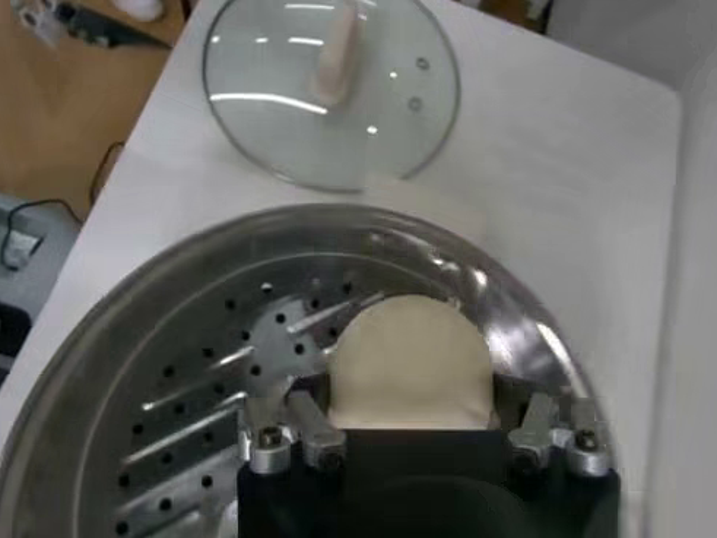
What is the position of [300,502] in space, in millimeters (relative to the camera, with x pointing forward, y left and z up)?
(130, 16, -63)

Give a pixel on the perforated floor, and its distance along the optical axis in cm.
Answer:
[203, 437], 29.2 cm

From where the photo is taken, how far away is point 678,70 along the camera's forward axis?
2.078 ft

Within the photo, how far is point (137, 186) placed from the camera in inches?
19.06

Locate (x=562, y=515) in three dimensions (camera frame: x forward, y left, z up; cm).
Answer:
(12.2, -5.4, -6.5)

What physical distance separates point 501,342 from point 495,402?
6.5 cm

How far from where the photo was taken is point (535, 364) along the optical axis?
0.860 feet

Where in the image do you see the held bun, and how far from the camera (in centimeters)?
[409,366], 22.3 centimeters

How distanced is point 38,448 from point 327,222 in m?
0.177

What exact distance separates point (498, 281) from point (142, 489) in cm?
23.5

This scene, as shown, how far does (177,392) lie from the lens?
297 mm

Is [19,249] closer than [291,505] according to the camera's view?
No

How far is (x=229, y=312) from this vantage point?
31.1 centimetres

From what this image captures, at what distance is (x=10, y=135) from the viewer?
1.279 metres

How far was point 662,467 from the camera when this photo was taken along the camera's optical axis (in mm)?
455

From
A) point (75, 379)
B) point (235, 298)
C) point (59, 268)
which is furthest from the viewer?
point (59, 268)

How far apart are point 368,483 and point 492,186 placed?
0.440 meters

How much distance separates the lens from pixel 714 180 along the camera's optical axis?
503 millimetres

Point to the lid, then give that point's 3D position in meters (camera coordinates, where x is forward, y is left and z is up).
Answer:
(330,86), at (0.503, 0.028, 0.190)
